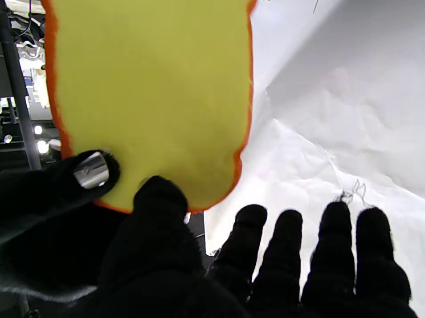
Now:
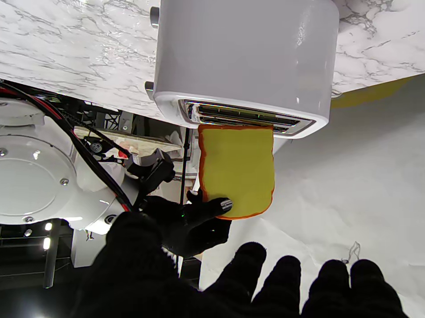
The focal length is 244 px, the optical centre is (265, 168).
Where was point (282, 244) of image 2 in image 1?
[297, 148]
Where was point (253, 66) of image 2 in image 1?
out of view
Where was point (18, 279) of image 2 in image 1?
hidden
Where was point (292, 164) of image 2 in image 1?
[315, 44]
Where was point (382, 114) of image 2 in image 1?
out of view
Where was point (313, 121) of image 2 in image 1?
out of view
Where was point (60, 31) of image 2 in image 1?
out of view
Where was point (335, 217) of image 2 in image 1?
[370, 116]
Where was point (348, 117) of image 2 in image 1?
out of view
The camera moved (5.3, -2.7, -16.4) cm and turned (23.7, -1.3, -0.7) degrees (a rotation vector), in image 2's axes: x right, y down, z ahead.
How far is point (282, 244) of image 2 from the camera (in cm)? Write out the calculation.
Match in image 1: (297, 148)
Lens distortion: small
With the camera's turn undone = (297, 148) rotated by (-23.7, 1.3, 0.7) degrees = (304, 253)
Parallax in x = 304 − 282 = 22 px
Pixels from centre = 304 − 265 = 39 px
Depth = (focal length × move right − pixels from centre × move ahead) ÷ parallax = (244 × 5.3 − 39 × (-16.4)) ÷ 22 = (1293.2 − (-639.6)) ÷ 22 = 1932.8 ÷ 22 = 87.9 cm
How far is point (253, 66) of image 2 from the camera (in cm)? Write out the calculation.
Match in image 1: out of view, so can't triangulate
Depth by eye ≈ 27.1 cm
